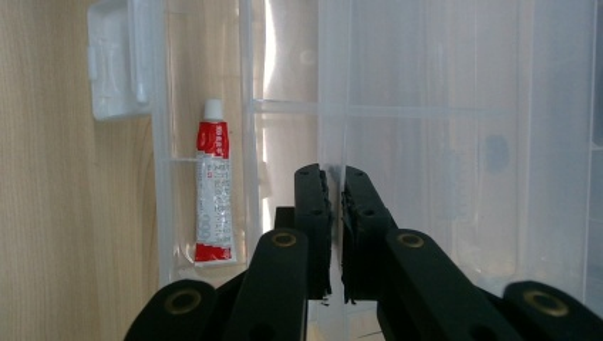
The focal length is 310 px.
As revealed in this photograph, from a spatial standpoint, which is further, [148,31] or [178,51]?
[178,51]

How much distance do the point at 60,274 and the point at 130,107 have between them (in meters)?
0.145

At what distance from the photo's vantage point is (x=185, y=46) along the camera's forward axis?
9.88 inches

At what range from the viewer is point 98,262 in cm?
22.9

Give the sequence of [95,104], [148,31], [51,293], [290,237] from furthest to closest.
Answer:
[51,293] > [95,104] > [148,31] > [290,237]

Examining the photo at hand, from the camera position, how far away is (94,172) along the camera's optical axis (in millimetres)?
228

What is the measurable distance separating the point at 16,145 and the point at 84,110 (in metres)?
0.048

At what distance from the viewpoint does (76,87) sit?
0.223 meters

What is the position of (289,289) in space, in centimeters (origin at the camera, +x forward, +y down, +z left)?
(5.7, 2.2, 0.2)

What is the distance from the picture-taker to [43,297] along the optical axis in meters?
0.217

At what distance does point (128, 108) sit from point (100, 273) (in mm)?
138

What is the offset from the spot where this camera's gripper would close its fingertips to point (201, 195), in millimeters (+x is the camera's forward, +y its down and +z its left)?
(114, 12, 82)

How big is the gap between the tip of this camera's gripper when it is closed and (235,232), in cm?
17.1

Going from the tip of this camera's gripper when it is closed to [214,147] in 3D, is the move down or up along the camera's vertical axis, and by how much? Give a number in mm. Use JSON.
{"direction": "up", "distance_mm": 24}

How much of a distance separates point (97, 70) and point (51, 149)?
8.2cm

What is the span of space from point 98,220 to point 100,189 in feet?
0.077

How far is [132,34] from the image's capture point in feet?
0.493

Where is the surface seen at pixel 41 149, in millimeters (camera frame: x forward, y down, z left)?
(216, -14, 182)

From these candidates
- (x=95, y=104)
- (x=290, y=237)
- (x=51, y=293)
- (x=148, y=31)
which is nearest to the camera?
(x=290, y=237)

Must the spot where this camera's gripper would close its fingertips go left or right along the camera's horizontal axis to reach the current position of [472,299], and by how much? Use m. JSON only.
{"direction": "right", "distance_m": 0.021}

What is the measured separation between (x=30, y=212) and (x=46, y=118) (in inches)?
2.62

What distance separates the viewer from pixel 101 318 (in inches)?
9.05

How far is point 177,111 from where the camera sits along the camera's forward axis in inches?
9.83

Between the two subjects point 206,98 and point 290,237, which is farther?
point 206,98

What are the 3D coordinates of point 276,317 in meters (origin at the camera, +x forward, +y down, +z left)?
(0.050, 0.024, 0.004)

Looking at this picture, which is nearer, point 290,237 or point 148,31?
point 290,237

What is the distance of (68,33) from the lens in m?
0.222
